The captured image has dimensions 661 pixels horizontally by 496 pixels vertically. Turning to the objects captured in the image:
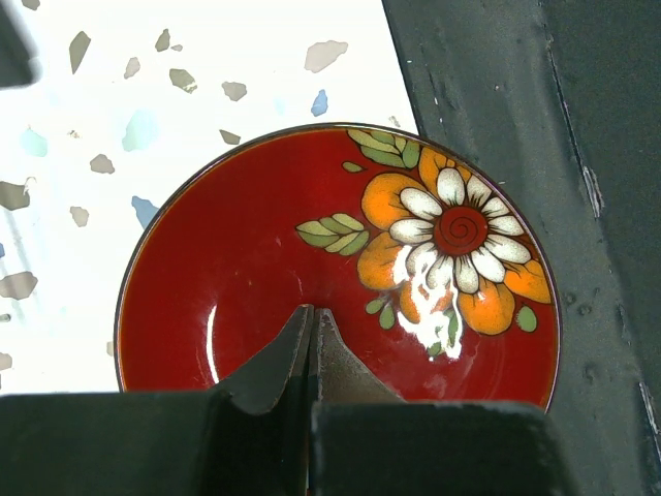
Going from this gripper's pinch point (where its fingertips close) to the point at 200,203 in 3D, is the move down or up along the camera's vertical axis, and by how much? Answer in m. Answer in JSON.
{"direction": "up", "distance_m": 0.041}

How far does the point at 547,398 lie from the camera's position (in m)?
0.14

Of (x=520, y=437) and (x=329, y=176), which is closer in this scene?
(x=520, y=437)

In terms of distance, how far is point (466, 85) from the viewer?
172 mm

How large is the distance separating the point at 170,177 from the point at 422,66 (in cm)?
11.9

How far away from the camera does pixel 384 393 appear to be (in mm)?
77

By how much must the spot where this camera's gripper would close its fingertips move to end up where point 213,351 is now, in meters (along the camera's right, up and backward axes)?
(-0.038, -0.013, 0.000)

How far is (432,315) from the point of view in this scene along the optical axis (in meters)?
0.15

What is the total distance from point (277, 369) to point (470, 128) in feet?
0.44

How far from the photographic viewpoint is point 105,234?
6.88 inches

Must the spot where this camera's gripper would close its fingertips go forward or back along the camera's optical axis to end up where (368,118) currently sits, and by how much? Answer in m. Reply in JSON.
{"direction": "forward", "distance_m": 0.026}

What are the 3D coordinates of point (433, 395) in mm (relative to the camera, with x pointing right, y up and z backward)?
(36, -54, -150)

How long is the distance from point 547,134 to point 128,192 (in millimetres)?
182

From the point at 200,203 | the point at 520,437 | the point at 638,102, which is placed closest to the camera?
the point at 520,437

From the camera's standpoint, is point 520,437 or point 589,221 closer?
point 520,437

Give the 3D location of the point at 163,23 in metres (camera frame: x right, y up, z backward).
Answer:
(-0.076, 0.100, -0.174)

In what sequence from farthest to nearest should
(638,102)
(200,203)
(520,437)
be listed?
(638,102) → (200,203) → (520,437)

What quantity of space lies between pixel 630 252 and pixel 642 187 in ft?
0.09

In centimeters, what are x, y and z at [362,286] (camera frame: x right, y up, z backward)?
(0.9, -1.3, -15.1)

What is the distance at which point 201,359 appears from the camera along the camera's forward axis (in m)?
0.15

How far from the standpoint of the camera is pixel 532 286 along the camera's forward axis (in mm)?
143

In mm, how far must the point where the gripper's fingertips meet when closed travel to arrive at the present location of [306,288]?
11

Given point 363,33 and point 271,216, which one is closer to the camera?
point 271,216

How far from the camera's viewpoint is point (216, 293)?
0.482ft

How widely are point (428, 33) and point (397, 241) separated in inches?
3.73

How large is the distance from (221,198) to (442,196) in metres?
0.08

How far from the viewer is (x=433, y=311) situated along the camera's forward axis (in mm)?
150
